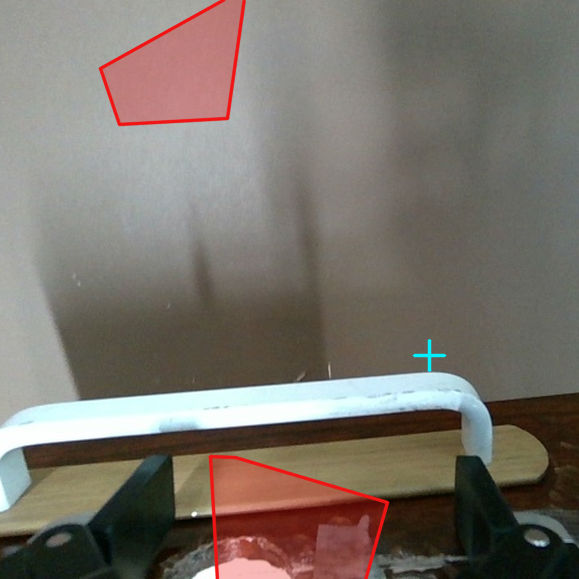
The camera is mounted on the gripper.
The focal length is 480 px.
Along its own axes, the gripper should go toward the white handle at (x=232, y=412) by 2.7 cm to the left and 2.2 cm up.
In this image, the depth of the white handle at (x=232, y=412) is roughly 15.8 cm.
